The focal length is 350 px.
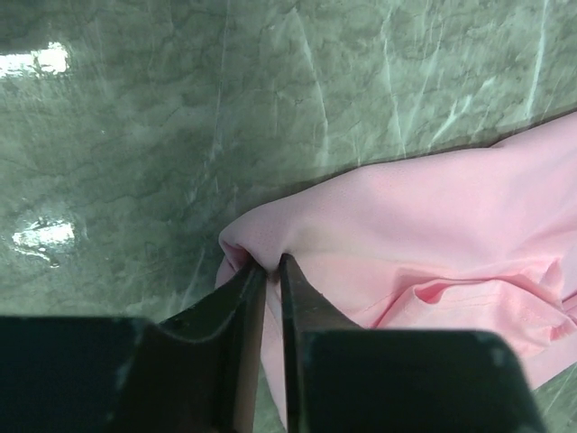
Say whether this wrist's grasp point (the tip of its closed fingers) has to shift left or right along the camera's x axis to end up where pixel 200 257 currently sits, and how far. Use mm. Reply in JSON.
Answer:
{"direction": "left", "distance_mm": 29}

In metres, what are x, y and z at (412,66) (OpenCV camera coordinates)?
(0.053, -0.064, 0.148)

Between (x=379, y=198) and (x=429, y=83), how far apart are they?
2.16 inches

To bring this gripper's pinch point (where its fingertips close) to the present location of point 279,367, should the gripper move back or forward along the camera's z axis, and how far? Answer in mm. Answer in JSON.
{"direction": "forward", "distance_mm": 28}

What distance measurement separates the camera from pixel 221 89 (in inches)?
4.80

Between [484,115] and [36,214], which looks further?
[484,115]

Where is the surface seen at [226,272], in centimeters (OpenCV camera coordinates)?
(-2.5, 2.3, 14.9)

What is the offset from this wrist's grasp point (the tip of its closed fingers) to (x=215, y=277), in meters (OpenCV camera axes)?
(-0.025, 0.007, 0.001)

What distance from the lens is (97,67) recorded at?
106 millimetres

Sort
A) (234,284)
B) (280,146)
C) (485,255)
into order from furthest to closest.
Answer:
(485,255)
(280,146)
(234,284)

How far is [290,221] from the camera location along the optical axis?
0.145 m

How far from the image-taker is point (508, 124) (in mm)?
183

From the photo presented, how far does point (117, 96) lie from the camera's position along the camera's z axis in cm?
11.1

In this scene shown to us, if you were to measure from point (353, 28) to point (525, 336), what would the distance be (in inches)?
9.22

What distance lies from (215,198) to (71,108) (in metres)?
0.055

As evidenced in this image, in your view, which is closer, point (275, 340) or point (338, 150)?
point (338, 150)

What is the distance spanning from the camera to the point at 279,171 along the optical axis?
0.469 feet

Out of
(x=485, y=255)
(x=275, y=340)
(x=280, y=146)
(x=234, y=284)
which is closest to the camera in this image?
(x=234, y=284)

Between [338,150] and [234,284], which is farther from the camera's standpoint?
[338,150]

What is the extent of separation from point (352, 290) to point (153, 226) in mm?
100

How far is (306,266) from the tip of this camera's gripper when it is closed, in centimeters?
1.9

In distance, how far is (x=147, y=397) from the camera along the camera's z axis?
0.041 meters

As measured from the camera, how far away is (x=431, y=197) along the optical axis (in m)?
0.171

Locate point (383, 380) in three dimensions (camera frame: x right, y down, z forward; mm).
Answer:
(8, 14, 30)

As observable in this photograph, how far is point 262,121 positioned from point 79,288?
9.2 cm

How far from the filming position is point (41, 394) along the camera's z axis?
0.097ft
